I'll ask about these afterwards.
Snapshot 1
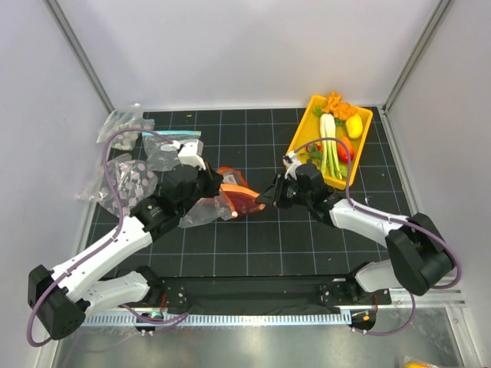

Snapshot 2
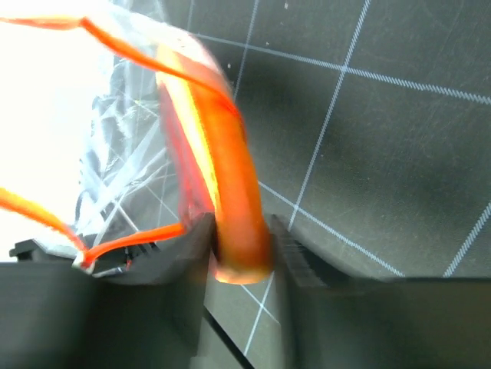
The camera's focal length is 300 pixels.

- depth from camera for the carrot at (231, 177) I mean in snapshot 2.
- About 132 mm
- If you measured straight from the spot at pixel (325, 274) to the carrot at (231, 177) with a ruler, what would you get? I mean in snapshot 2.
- About 68 mm
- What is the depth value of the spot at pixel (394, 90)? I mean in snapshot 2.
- About 179 mm
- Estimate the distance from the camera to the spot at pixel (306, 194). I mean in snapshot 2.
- About 234 mm
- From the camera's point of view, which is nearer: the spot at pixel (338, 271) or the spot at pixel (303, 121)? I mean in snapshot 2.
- The spot at pixel (338, 271)
